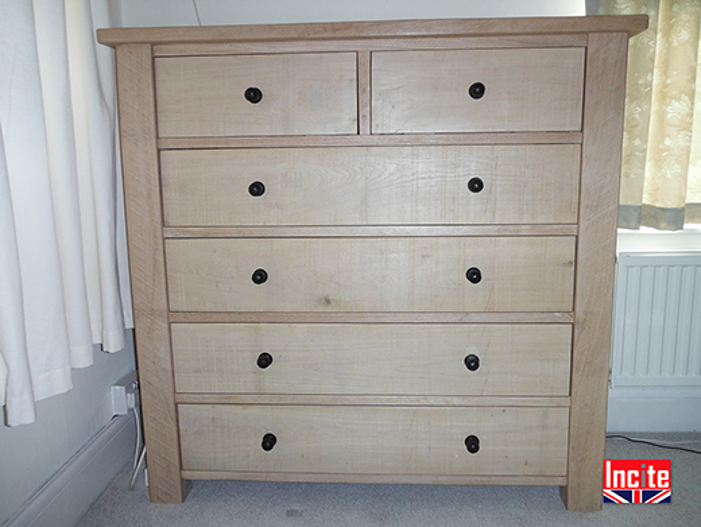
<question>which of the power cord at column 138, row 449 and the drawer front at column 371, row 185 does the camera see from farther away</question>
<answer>My answer is the power cord.</answer>
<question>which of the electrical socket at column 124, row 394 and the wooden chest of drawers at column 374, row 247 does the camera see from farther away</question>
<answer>My answer is the electrical socket.</answer>
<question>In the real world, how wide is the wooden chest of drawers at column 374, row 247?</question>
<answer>It measures about 939 mm.</answer>
